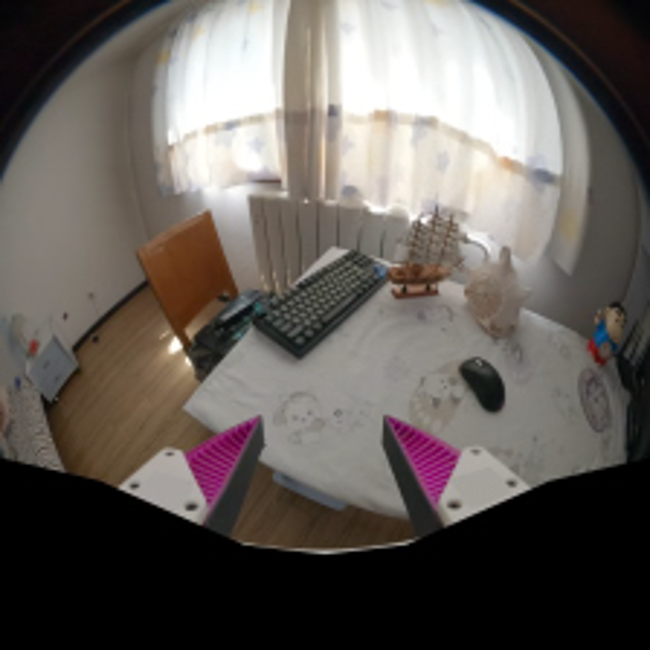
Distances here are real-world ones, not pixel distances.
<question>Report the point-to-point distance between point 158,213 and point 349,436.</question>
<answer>192.5 cm</answer>
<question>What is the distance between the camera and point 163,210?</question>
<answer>137.7 cm</answer>
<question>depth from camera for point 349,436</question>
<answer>35.6 cm</answer>
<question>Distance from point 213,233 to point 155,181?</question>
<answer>102.6 cm</answer>
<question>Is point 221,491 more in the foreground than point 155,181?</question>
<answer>Yes</answer>
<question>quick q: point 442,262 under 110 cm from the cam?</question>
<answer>Yes</answer>
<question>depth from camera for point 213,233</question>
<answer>85.7 cm</answer>
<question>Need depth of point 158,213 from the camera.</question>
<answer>142.5 cm</answer>
